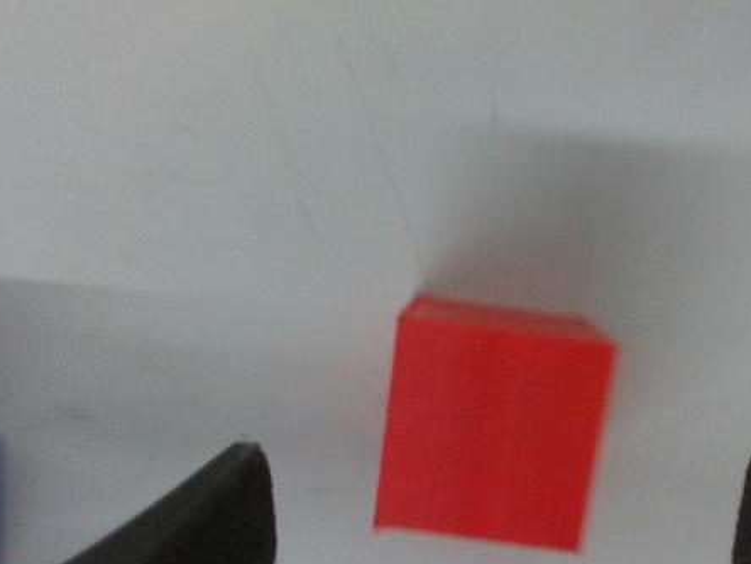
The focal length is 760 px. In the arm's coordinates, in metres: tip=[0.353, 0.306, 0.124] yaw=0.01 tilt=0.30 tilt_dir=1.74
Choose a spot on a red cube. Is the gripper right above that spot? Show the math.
Red cube: pixel (499, 392)
Going straight down, the gripper lands at: (502, 431)
Gap right in the image ≈ -0.001 m
Gap up in the image ≈ 0.009 m
Image right, in the arm's axes = (cos(yaw), sin(yaw)) = (cos(0.01), sin(0.01)) = (1.000, 0.010)
Image up, in the arm's axes = (-sin(yaw), cos(yaw)) = (-0.010, 1.000)
Move = gap right × image right + gap up × image up = -0.001 × (1.000, 0.010) + 0.009 × (-0.010, 1.000) = (-0.001, 0.009) m
Goal = tip + move = (0.353, 0.306) + (-0.001, 0.009) = (0.352, 0.315) m
Length of the move = √((-0.001)² + 0.009²) = 0.009 m
Lined up (within 0.02 m)? 0.009 < 0.02, so yes
